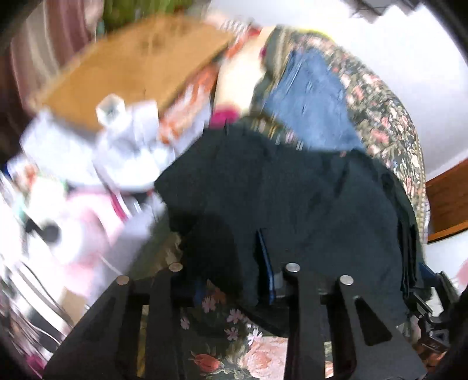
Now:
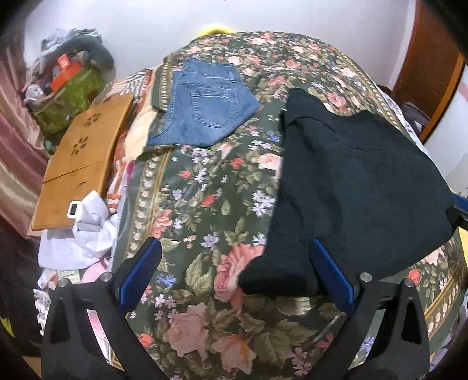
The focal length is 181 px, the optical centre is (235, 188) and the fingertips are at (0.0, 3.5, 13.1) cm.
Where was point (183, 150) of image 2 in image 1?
[289, 136]
